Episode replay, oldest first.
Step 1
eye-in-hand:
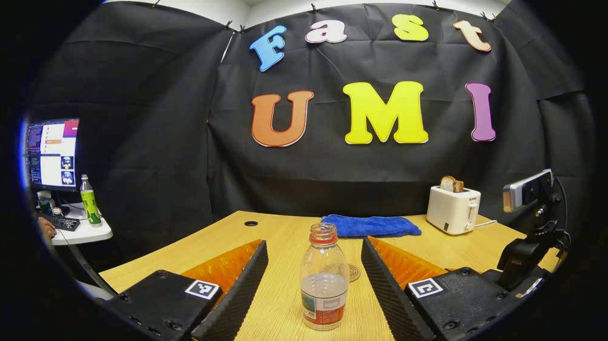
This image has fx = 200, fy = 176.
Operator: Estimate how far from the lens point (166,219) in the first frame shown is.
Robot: Approx. 0.684 meters
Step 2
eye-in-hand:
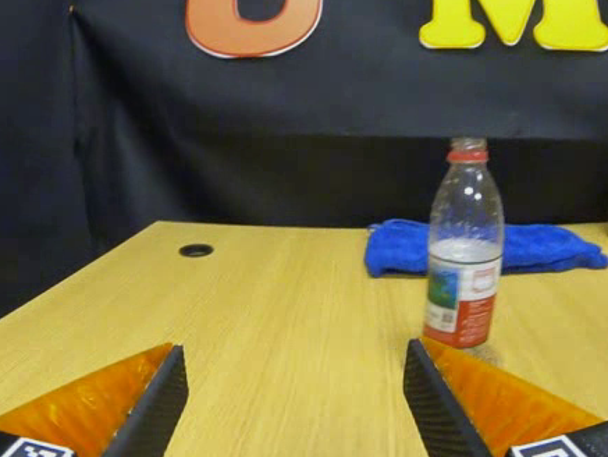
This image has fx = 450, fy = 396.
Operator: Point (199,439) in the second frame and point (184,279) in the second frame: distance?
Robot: Approx. 0.302 meters
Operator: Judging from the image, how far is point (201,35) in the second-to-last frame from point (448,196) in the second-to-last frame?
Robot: Approx. 1.452 meters
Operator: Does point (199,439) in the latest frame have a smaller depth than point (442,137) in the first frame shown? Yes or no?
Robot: Yes
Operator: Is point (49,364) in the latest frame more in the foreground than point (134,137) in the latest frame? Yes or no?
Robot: Yes
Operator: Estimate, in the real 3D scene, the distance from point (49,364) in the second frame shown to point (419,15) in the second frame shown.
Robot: Approx. 0.731 meters
